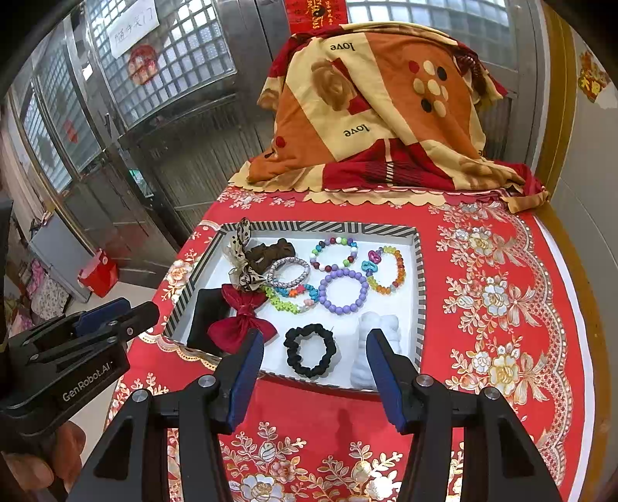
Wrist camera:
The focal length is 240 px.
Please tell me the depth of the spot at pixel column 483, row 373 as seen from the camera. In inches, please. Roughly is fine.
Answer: The spot at pixel column 483, row 373 sits about 8 inches away.
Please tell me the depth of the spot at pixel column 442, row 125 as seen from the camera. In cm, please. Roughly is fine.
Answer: About 40 centimeters.
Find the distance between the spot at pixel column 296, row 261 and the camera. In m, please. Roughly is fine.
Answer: Roughly 0.35 meters from the viewpoint.
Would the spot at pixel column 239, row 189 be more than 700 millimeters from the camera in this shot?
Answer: no
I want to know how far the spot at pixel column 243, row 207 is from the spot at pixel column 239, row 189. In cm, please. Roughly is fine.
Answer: The distance is about 9 centimeters.
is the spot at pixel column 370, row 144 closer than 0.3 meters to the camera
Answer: no
